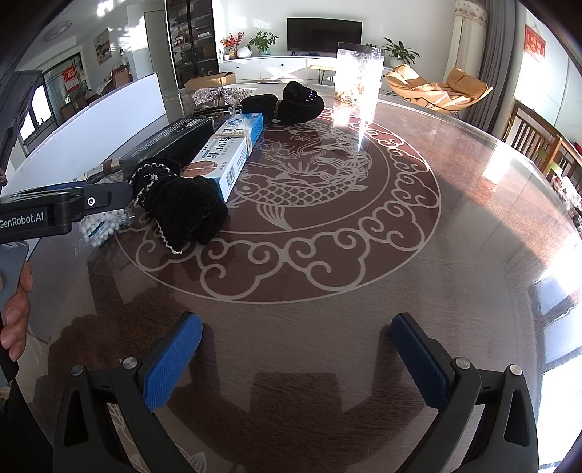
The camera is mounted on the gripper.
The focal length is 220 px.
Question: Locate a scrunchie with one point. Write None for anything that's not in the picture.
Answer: (182, 207)

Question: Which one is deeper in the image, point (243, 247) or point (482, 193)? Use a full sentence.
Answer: Between point (482, 193) and point (243, 247), the one lying at greater depth is point (482, 193).

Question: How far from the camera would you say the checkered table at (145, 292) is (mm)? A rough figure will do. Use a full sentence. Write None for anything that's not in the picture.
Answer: None

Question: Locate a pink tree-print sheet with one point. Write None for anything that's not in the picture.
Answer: None

